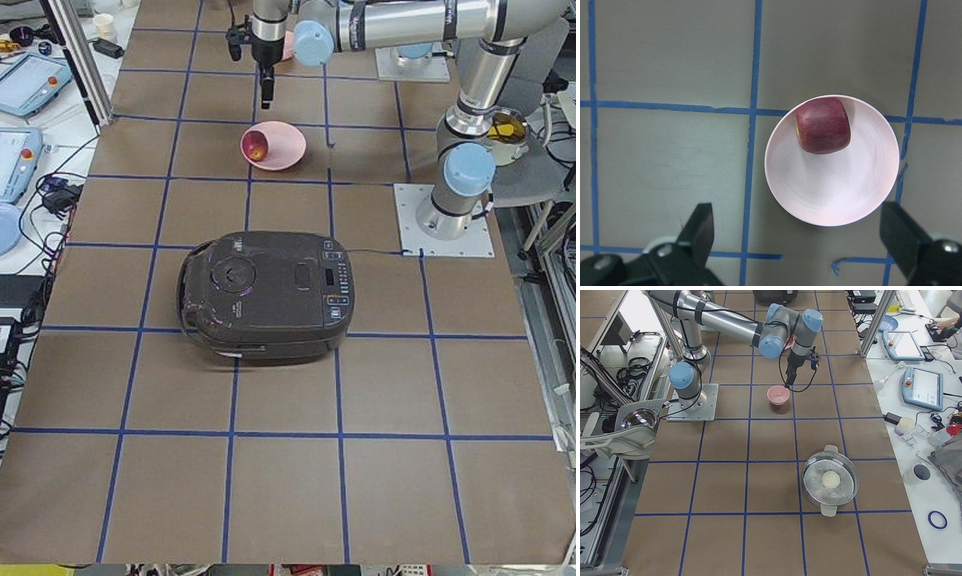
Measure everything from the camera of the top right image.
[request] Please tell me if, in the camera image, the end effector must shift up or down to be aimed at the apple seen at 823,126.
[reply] up
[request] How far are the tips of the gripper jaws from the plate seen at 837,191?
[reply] 29.4 cm
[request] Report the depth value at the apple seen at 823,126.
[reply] 34.7 cm
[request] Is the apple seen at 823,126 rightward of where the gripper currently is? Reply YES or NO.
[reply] YES
